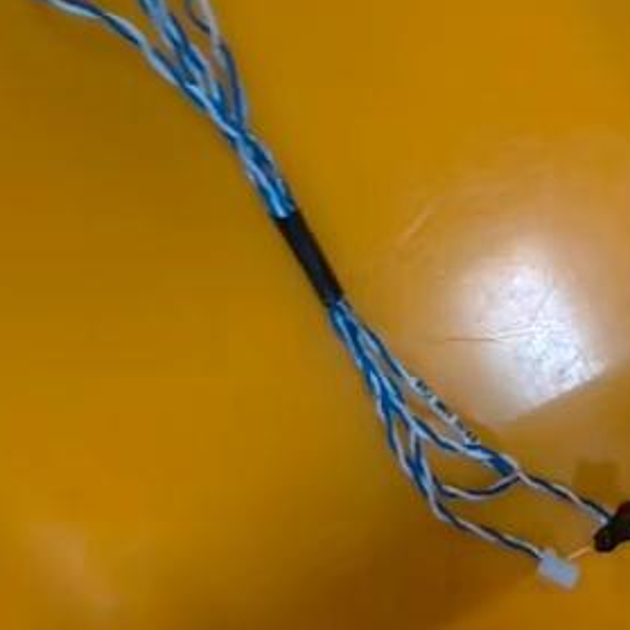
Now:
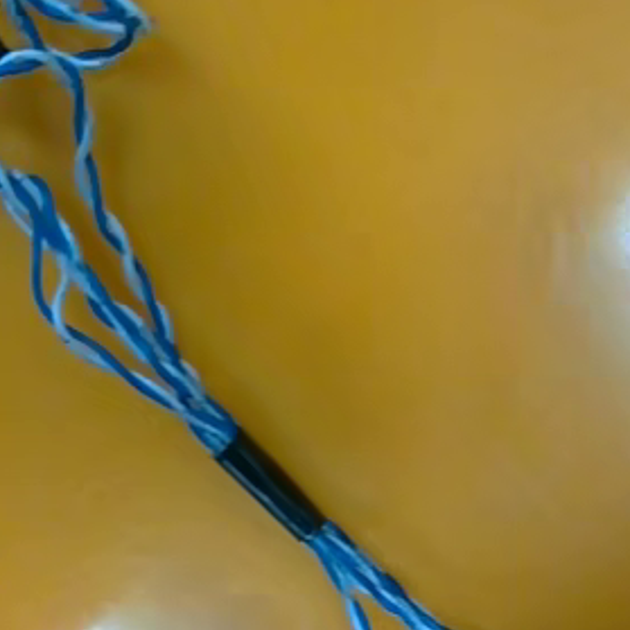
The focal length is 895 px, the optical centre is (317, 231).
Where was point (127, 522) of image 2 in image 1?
[71, 319]
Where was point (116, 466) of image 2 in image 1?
[73, 268]
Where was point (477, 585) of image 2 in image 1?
[339, 419]
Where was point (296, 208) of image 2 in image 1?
[261, 83]
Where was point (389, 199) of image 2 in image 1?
[331, 91]
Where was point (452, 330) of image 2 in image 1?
[358, 203]
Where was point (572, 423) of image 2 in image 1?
[433, 294]
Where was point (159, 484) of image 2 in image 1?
[104, 289]
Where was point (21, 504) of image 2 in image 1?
out of view
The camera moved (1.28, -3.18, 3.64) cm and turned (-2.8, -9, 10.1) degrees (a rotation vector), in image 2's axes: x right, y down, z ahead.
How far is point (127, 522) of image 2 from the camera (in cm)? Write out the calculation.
Match in image 1: (71, 319)
Lens distortion: small
With the camera's turn undone = (71, 319) rotated by (2.8, 9, -10.1) degrees = (232, 302)
Shift in y = 302 - 522 = -220 px
Pixels from centre = 302 - 231 = 71 px
Depth = (focal length * move down - pixels from centre * move ahead) / shift = (895 * (-3.18) - 71 * 3.64) / (-220) = (-2846.1 - 258.44) / (-220) = -3104.54 / (-220) = 14.1 cm
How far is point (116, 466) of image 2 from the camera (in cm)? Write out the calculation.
Match in image 1: (73, 268)
Lens distortion: small
With the camera's turn undone = (73, 268) rotated by (2.8, 9, -10.1) degrees = (225, 253)
Shift in y = 253 - 466 = -213 px
Pixels from centre = 253 - 231 = 22 px
Depth = (focal length * move down - pixels from centre * move ahead) / shift = (895 * (-3.18) - 22 * 3.64) / (-213) = (-2846.1 - 80.08) / (-213) = -2926.18 / (-213) = 13.7 cm
